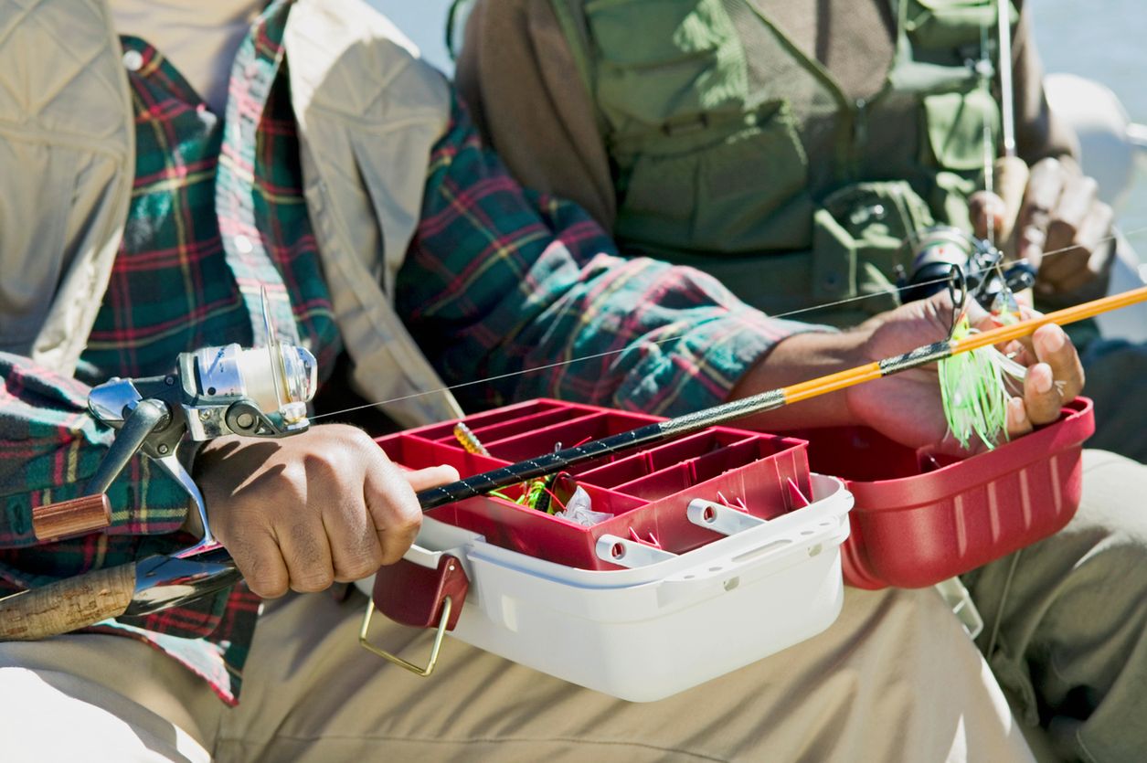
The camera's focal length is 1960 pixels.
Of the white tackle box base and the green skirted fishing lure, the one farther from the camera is the green skirted fishing lure.
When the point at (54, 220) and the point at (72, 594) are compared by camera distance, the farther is the point at (54, 220).
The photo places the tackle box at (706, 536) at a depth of 1.102 meters.
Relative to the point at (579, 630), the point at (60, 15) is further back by 0.263 meters.
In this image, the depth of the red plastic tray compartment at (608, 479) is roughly 1.173 meters.
